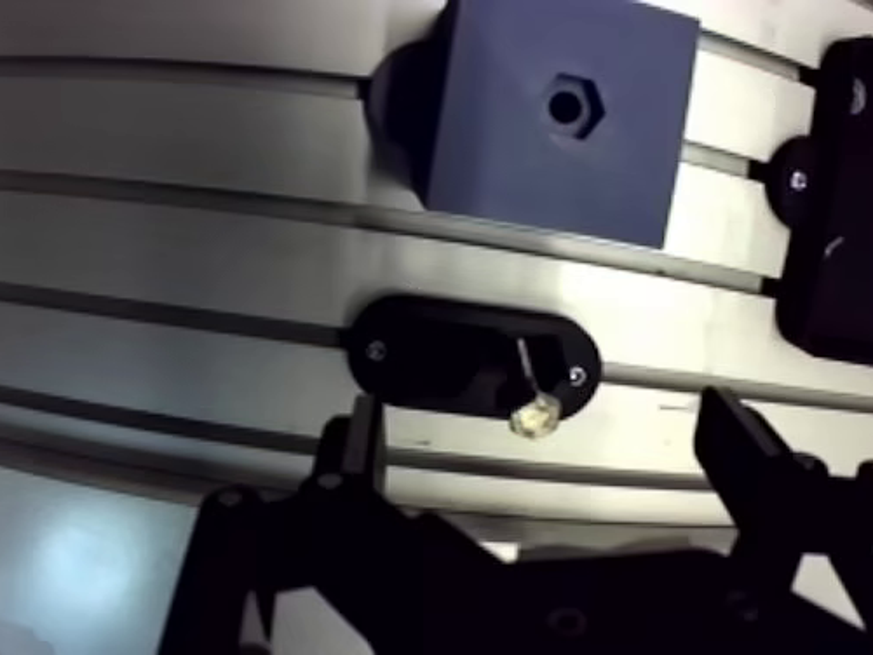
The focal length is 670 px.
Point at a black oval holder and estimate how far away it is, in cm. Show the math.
Pixel: (433, 349)
Edges: (344, 330), (595, 388)
Span in pixels = √((595 - 344)² + (388 - 330)²) = 258 px
Real span ≈ 10.5 cm
Depth = focal length × real span / span in pixels = 670 × 10.5 / 258 = 27.3 cm
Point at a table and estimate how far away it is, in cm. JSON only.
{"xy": [128, 244], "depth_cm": 25.4}
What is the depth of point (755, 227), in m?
0.27
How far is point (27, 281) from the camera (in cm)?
25.4
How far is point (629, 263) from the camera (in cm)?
27.4
